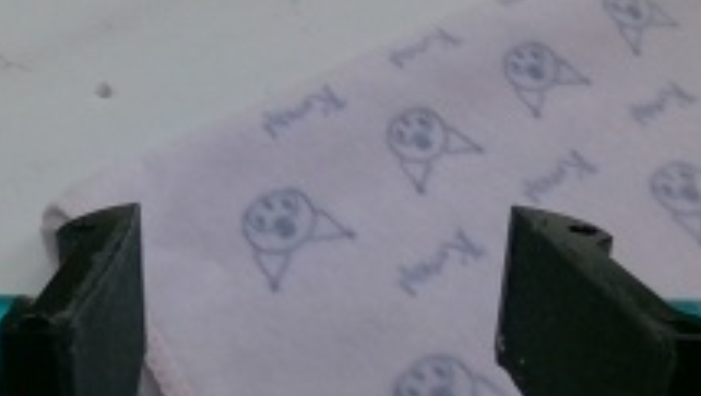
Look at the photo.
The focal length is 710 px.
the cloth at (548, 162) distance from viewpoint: 23.4 cm
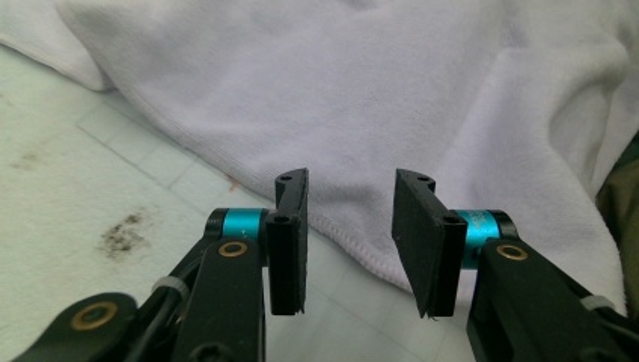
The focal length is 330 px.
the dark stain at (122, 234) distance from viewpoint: 15.1 cm
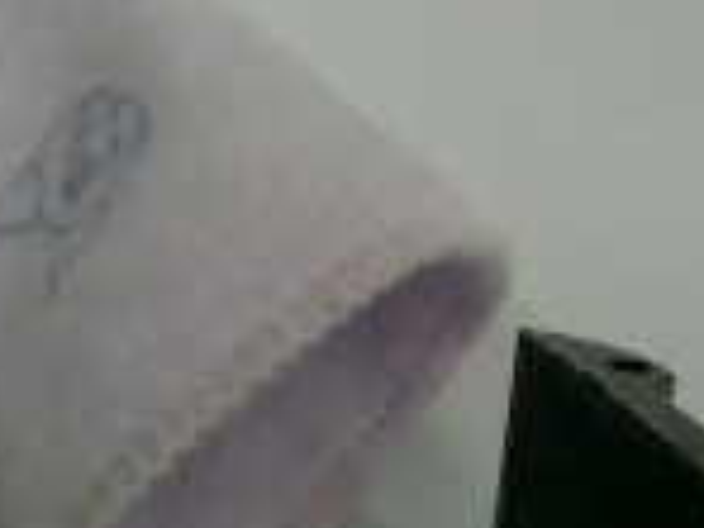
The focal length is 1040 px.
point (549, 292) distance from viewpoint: 13.3 cm
